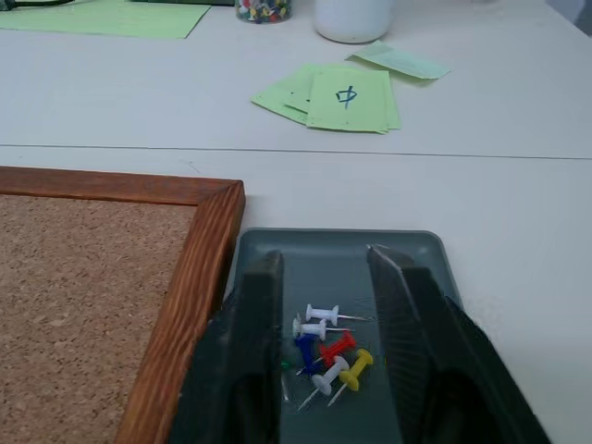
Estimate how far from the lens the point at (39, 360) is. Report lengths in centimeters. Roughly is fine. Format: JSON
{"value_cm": 12}
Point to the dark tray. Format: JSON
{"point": [434, 254]}
